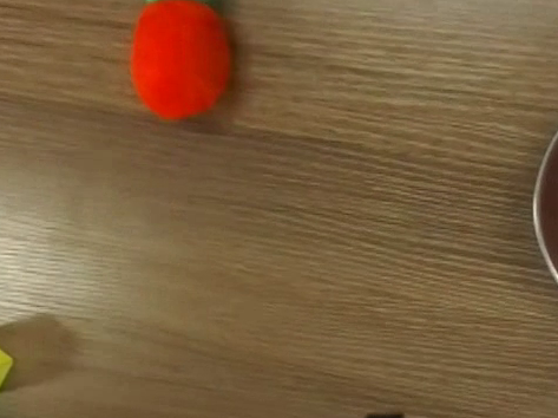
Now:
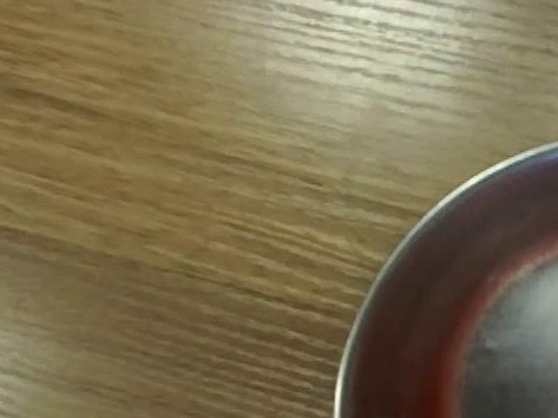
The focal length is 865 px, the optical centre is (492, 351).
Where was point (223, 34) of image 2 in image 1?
[438, 24]
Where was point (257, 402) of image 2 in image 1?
[477, 217]
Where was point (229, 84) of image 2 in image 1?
[444, 50]
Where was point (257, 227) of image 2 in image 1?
[467, 126]
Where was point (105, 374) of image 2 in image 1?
[395, 212]
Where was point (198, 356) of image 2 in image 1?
[443, 197]
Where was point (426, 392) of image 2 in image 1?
out of view
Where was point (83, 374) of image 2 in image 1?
[384, 214]
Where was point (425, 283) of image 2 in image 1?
out of view
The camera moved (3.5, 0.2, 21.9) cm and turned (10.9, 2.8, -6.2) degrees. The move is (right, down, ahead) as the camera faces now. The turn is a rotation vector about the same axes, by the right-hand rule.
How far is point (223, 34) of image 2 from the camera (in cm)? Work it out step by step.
Match in image 1: (438, 24)
Lens distortion: small
Corrected for the turn = (438, 24) rotated by (-10.9, -2.8, 6.2) degrees = (425, 195)
Parallax in x = 425 - 223 = 202 px
Pixels from centre = 425 - 492 = -67 px
Depth = (focal length * move right - pixels from centre * move ahead) / parallax = (865 * 3.5 - (-67) * 21.9) / 202 = (3027.5 - (-1467.3)) / 202 = 4494.8 / 202 = 22.3 cm
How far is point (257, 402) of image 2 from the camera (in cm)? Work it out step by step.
Match in image 1: (477, 217)
Lens distortion: small
Corrected for the turn = (477, 217) rotated by (-10.9, -2.8, 6.2) degrees = (441, 379)
Parallax in x = 441 - 257 = 184 px
Pixels from centre = 441 - 492 = -51 px
Depth = (focal length * move right - pixels from centre * move ahead) / parallax = (865 * 3.5 - (-51) * 21.9) / 184 = (3027.5 - (-1116.9)) / 184 = 4144.4 / 184 = 22.5 cm
